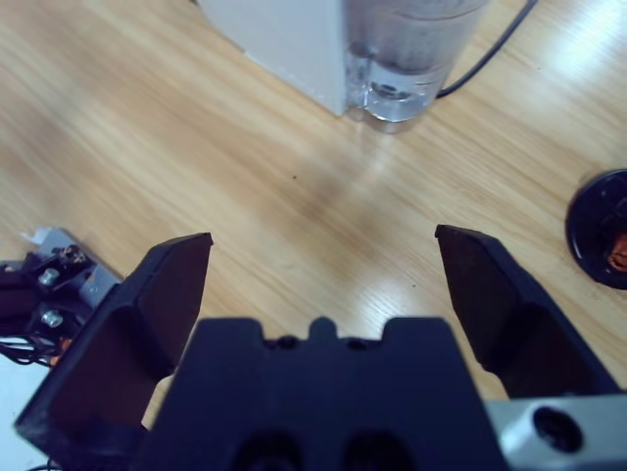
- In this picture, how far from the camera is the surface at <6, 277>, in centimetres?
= 25.5
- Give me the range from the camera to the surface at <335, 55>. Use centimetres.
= 20.4
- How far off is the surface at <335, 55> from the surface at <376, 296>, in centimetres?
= 20.5
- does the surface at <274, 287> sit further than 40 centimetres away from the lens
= Nope.
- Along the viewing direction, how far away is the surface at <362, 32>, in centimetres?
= 17.3
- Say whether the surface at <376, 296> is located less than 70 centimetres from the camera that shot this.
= Yep.
